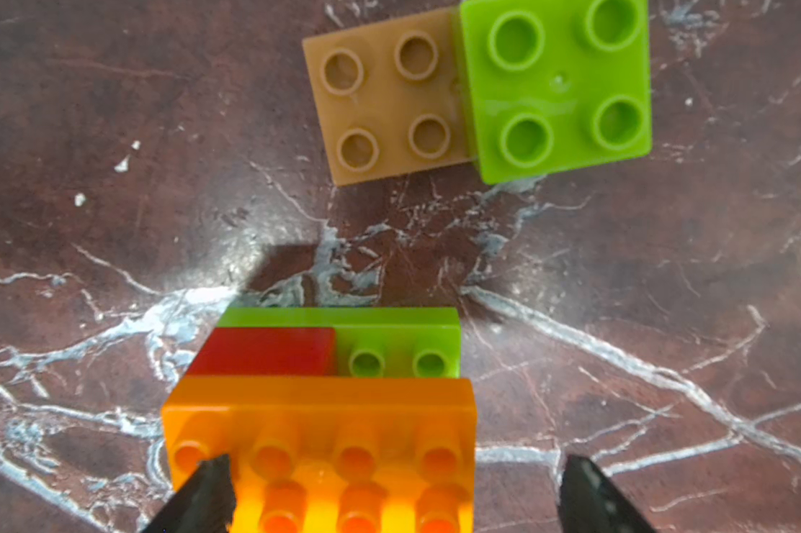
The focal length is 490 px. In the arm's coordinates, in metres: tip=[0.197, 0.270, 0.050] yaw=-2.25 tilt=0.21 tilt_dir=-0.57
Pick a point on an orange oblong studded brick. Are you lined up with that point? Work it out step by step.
Orange oblong studded brick: pixel (354, 456)
Spot straight below the gripper: (396, 467)
Offset right in the picture: about -0.008 m
Offset up in the picture: about 0.002 m
Picture right, in the arm's axes = (cos(yaw), sin(yaw)) = (cos(-2.25), sin(-2.25)) = (-0.628, -0.778)
Picture up, in the arm's axes = (-sin(yaw), cos(yaw)) = (0.778, -0.628)
Move = offset right * picture right + offset up * picture up = -0.008 * (-0.628, -0.778) + 0.002 * (0.778, -0.628) = (0.007, 0.005) m
Target = tip + move = (0.197, 0.270) + (0.007, 0.005) = (0.204, 0.275) m
Distance to move = sqrt(0.007^2 + 0.005^2) = 0.009 m
Lined up (within 0.02 m)? 0.009 < 0.02, so yes
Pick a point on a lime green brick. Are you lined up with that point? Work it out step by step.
Lime green brick: pixel (556, 39)
Spot straight below the gripper: (396, 467)
Offset right in the picture: about 0.027 m
Offset up in the picture: about 0.078 m
Picture right, in the arm's axes = (cos(yaw), sin(yaw)) = (cos(-2.25), sin(-2.25)) = (-0.628, -0.778)
Picture up, in the arm's axes = (-sin(yaw), cos(yaw)) = (0.778, -0.628)
Move = offset right * picture right + offset up * picture up = 0.027 * (-0.628, -0.778) + 0.078 * (0.778, -0.628) = (0.044, -0.070) m
Target = tip + move = (0.197, 0.270) + (0.044, -0.070) = (0.241, 0.200) m
Distance to move = sqrt(0.044^2 + (-0.070)^2) = 0.083 m
Lined up (within 0.02 m)? 0.083 >= 0.02, so no
